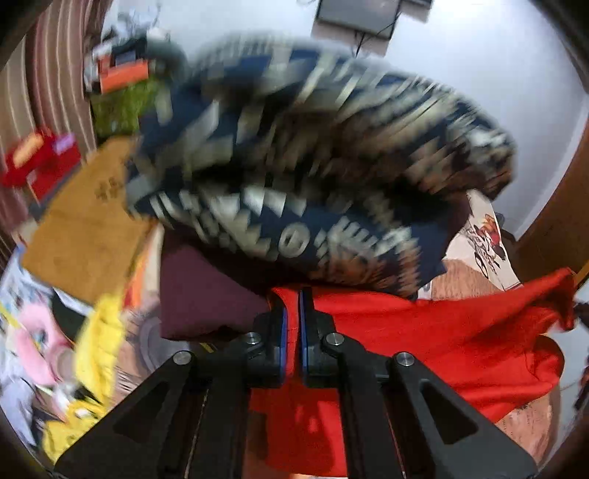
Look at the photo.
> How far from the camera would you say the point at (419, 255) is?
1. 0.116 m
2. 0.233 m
1
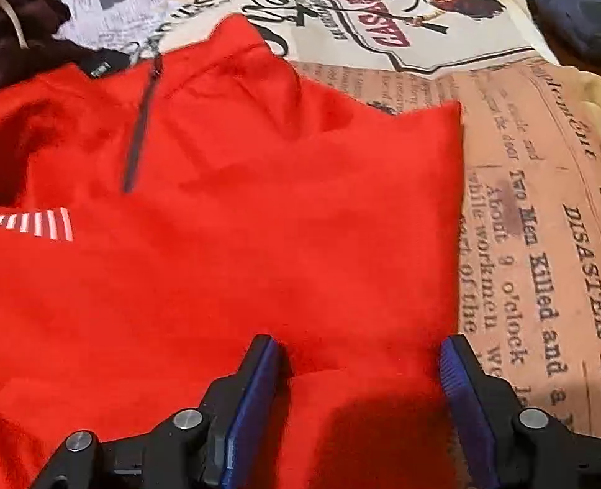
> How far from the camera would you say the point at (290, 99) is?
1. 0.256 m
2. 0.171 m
1
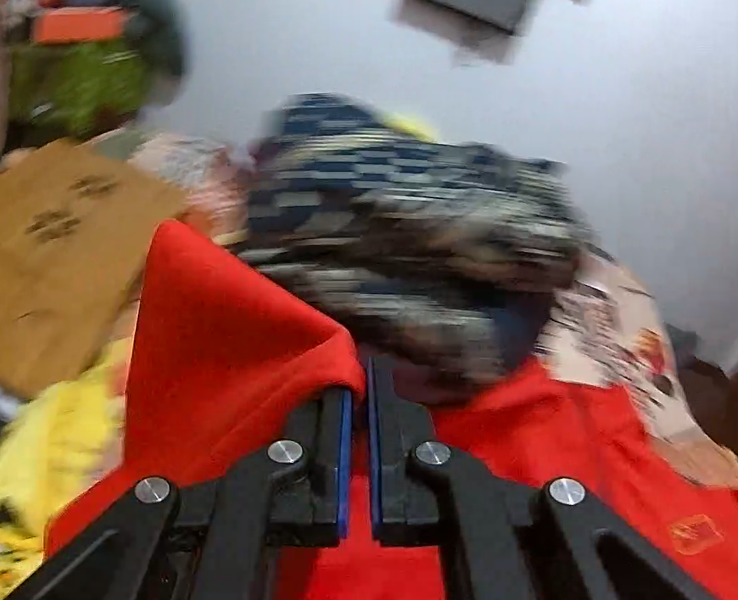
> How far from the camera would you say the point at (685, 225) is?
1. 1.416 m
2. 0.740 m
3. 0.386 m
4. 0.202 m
1
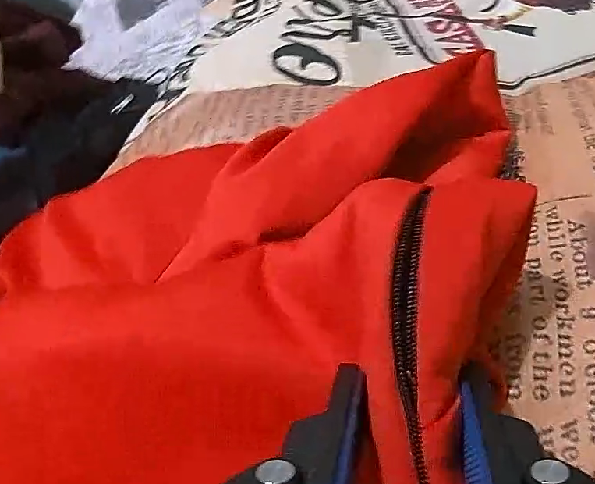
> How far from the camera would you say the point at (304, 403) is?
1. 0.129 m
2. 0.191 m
1
